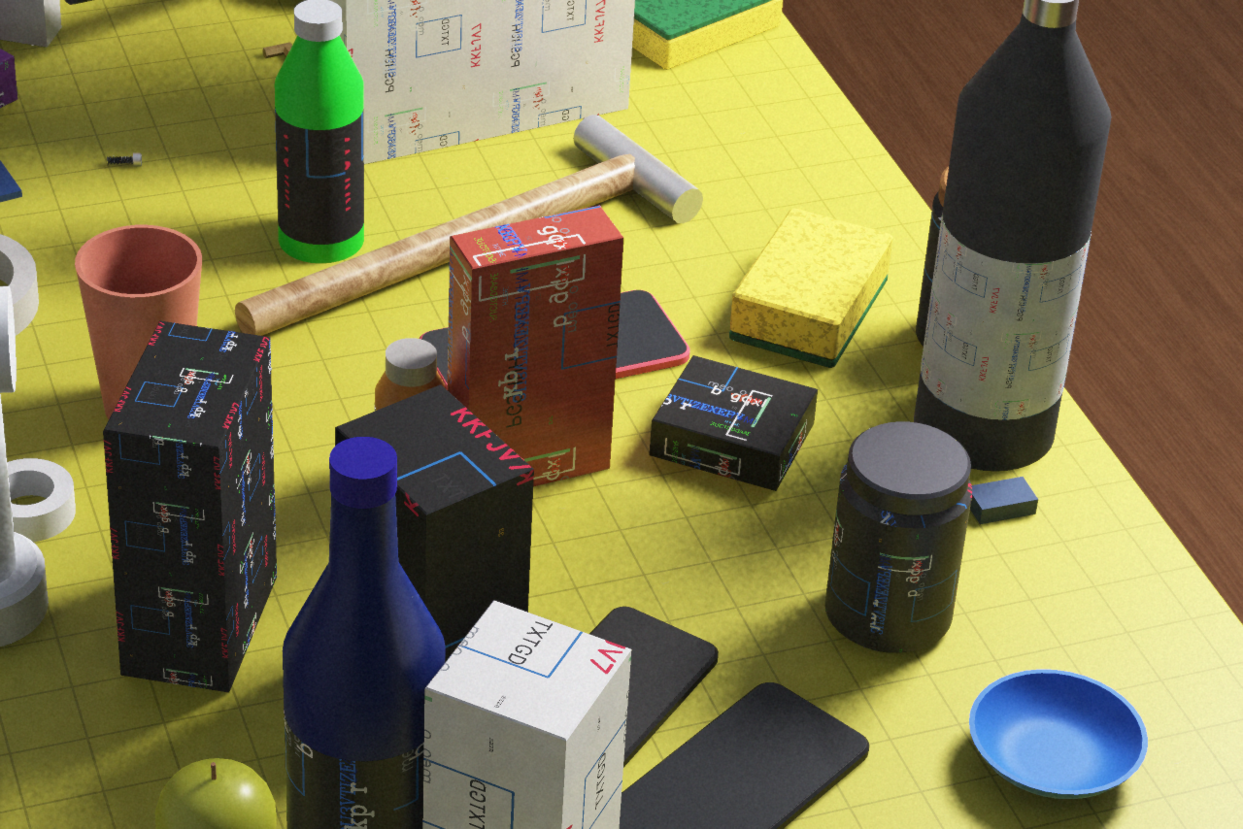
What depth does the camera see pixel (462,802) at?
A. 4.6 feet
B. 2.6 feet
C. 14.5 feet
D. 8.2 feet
A
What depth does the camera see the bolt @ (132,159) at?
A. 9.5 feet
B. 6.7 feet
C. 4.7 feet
B
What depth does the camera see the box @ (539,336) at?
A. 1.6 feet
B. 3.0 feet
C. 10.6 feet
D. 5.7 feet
D
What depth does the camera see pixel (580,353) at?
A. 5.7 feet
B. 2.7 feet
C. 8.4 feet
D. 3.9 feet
A
